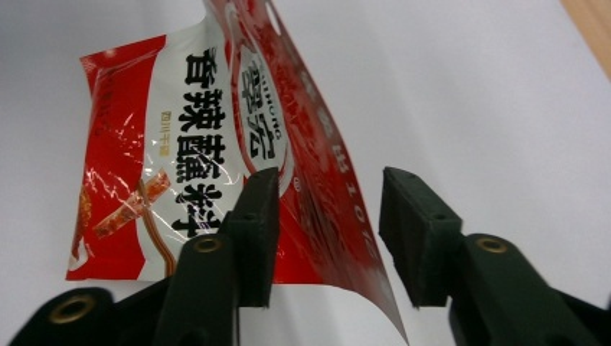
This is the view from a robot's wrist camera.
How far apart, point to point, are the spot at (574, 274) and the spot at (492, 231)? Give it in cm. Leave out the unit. 6.1
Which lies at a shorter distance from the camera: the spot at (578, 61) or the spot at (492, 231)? spot at (492, 231)
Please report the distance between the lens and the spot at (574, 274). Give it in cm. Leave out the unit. 21.2
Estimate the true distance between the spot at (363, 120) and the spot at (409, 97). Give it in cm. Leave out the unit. 4.3
